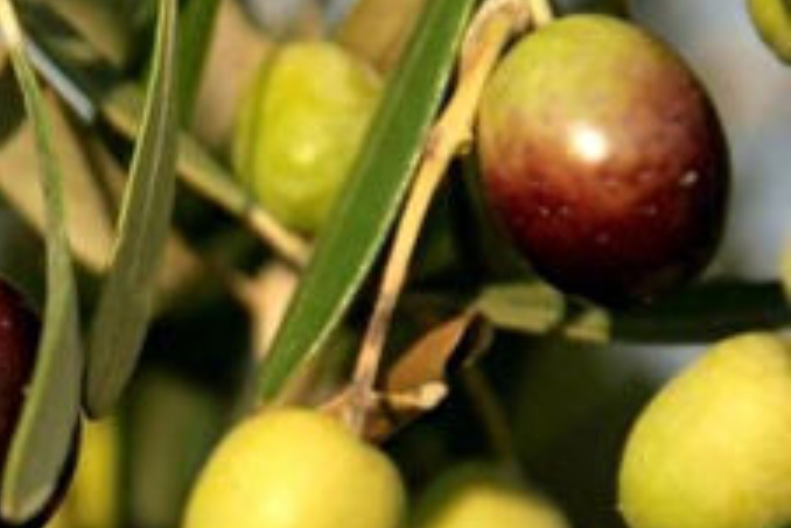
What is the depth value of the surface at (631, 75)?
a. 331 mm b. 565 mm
a
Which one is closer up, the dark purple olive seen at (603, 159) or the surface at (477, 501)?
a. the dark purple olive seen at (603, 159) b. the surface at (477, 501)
a
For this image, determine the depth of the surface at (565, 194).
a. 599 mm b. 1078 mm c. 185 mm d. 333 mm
d
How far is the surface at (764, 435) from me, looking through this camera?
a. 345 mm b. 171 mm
a
